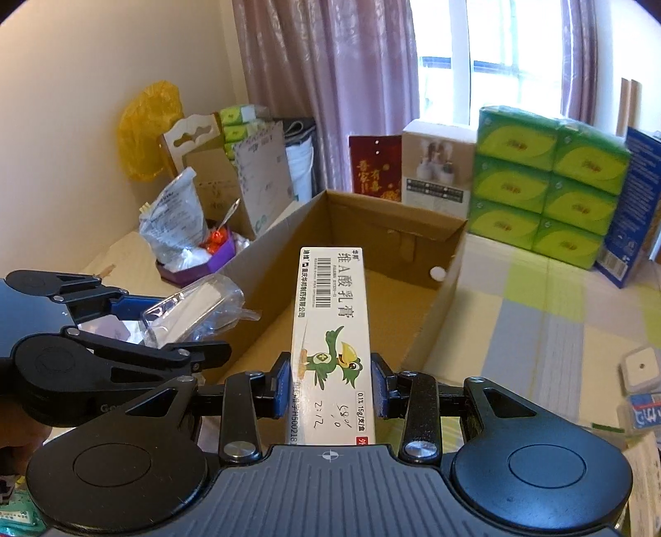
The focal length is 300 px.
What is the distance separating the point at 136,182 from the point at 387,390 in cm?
166.0

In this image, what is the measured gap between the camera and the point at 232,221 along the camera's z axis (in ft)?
3.747

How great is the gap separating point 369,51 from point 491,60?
603mm

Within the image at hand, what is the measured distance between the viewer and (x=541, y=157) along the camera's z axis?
36.3cm

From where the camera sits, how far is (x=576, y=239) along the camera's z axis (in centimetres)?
40.5

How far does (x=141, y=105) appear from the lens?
1.030 m

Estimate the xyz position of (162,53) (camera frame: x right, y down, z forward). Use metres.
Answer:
(-0.882, -1.232, 1.107)

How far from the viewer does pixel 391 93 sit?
4.079 feet

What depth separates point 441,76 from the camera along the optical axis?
3.984 feet

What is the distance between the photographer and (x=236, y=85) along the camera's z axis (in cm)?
161.9

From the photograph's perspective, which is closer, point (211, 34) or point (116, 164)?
point (116, 164)

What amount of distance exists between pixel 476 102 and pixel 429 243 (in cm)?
134.5

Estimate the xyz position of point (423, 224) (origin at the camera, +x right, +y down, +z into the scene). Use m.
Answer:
(0.120, -0.077, 0.376)

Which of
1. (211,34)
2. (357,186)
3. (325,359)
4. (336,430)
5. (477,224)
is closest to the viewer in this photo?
(336,430)

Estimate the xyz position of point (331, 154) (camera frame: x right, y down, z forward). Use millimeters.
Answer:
(12, -695, 1542)

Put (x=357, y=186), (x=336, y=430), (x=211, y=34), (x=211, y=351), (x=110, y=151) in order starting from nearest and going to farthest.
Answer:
(x=336, y=430) < (x=211, y=351) < (x=357, y=186) < (x=110, y=151) < (x=211, y=34)

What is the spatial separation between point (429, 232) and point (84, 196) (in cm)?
148.8

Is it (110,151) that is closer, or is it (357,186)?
(357,186)

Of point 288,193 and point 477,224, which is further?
point 288,193

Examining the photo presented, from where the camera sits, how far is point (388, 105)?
50.82 inches

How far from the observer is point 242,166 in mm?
1031

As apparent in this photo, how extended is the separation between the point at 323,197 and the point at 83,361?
382 mm

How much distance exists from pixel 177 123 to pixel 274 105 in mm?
700
